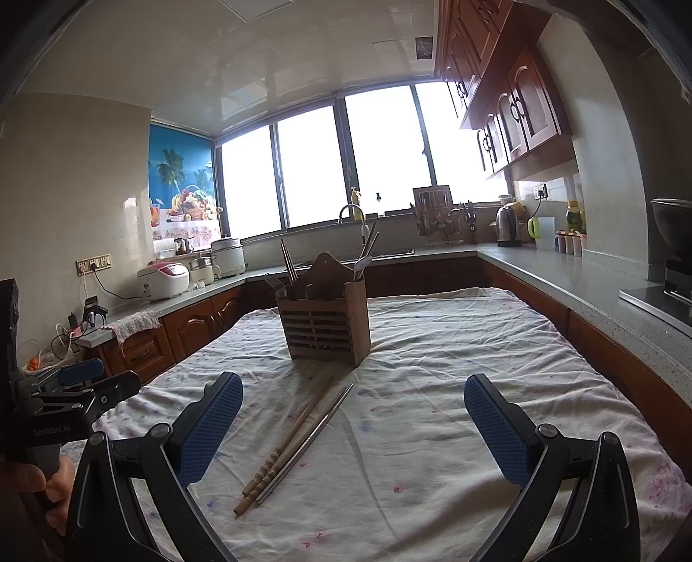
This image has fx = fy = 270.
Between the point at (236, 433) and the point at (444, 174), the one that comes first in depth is the point at (236, 433).
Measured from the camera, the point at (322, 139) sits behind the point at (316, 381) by 166.0 cm.
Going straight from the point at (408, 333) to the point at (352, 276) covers 17.0 cm.
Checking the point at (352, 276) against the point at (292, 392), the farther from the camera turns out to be the point at (352, 276).
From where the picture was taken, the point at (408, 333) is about 52.3 cm away.
